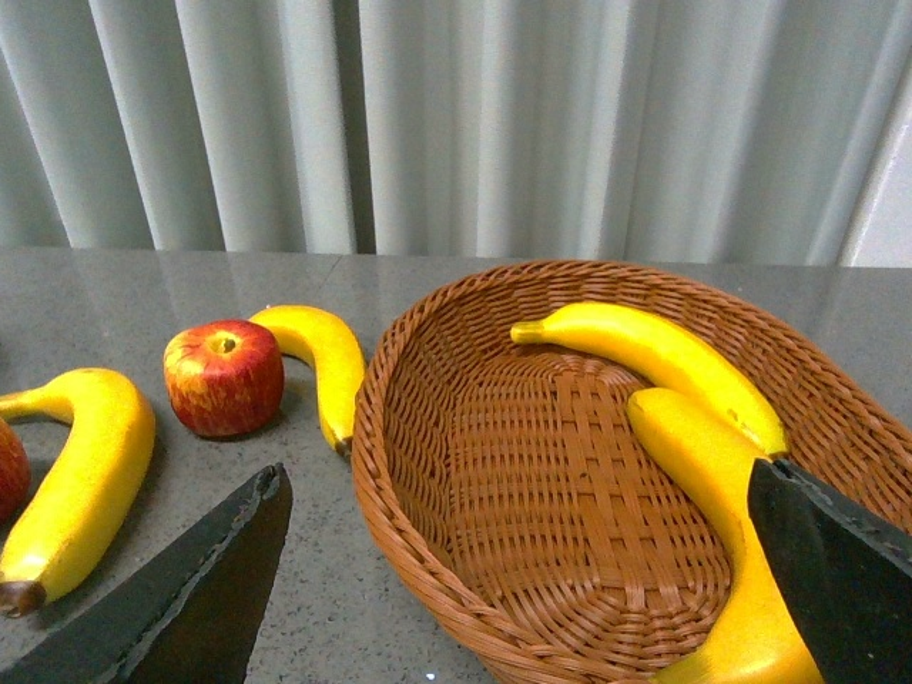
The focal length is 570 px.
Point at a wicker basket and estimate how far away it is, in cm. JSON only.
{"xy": [517, 506], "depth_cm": 29.4}
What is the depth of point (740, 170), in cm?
59.7
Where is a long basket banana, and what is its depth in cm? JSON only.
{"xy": [751, 647], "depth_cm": 18.7}
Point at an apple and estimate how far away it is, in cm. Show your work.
Position in the image: (223, 364)
Endpoints: (167, 386), (282, 370)
Size in the image = √((282 - 167)² + (386 - 370)²) = 116 px
Physical size ≈ 6.8 cm
Distance = focal length × physical size / size in the image = 570 × 6.8 / 116 = 33.4 cm
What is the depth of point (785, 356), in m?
0.334
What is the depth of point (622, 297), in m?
0.422
